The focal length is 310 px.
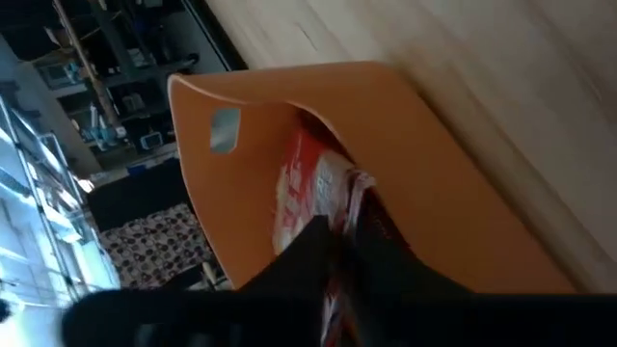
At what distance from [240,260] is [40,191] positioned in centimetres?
501.7

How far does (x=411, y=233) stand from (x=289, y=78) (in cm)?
8.7

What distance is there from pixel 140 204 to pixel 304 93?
15.662ft

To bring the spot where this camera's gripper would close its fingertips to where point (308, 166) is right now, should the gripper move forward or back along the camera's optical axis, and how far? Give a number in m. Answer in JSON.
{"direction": "forward", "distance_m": 0.039}

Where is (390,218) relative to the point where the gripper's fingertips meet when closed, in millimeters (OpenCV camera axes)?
(20, -3, 7)

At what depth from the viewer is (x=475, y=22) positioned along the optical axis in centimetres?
13.4

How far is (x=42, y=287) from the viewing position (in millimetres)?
3628

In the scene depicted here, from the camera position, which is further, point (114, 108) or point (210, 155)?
point (114, 108)

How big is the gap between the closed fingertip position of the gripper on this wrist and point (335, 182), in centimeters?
1.8

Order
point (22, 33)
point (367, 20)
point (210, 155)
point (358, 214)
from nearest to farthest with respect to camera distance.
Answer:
point (358, 214), point (367, 20), point (210, 155), point (22, 33)

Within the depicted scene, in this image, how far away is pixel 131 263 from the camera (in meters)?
4.057

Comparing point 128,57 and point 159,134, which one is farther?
point 159,134

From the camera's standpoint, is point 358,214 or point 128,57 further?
point 128,57

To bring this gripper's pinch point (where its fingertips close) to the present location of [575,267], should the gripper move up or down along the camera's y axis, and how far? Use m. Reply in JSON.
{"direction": "down", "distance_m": 0.022}

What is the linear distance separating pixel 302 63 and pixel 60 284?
4.978 m

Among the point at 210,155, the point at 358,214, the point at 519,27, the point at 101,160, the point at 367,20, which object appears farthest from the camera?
the point at 101,160

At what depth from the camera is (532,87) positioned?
125 mm

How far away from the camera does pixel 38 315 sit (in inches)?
133.45

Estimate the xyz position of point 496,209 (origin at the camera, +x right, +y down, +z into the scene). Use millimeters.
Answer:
(87, 16, 145)

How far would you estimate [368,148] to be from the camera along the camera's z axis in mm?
130

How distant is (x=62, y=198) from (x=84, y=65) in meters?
2.086

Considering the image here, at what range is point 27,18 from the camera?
9.529ft

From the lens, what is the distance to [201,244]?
173.26 inches

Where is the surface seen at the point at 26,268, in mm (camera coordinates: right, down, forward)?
(-3261, 1060, 3545)

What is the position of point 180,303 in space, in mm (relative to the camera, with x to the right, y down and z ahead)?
(-14, 14, 35)

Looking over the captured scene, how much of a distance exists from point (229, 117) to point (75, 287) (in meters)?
5.032

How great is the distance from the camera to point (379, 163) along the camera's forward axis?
12.8cm
